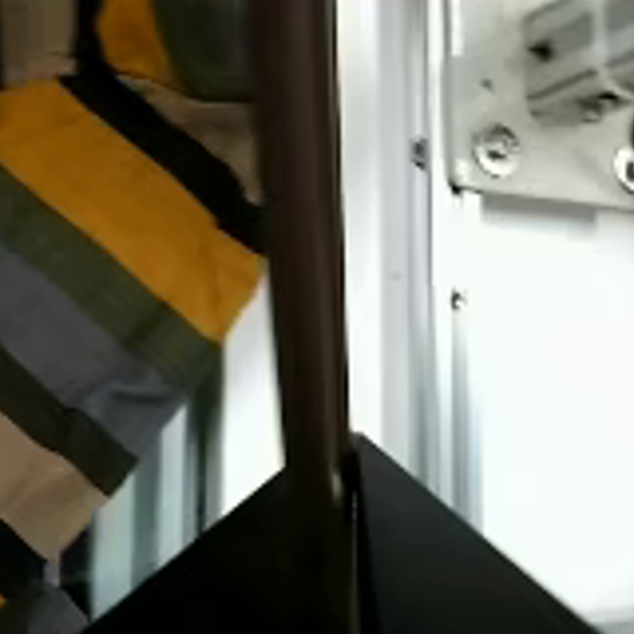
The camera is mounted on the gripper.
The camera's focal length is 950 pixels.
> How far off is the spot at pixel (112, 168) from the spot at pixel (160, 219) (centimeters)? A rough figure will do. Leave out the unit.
2
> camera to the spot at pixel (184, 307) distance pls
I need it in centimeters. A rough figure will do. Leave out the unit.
28
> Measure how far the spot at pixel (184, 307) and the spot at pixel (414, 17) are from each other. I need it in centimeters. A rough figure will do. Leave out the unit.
15
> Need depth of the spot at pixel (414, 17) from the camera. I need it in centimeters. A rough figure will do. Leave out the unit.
35
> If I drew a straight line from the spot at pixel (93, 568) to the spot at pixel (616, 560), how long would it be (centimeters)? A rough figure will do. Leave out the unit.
20
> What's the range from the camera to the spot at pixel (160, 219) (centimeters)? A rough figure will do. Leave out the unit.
28
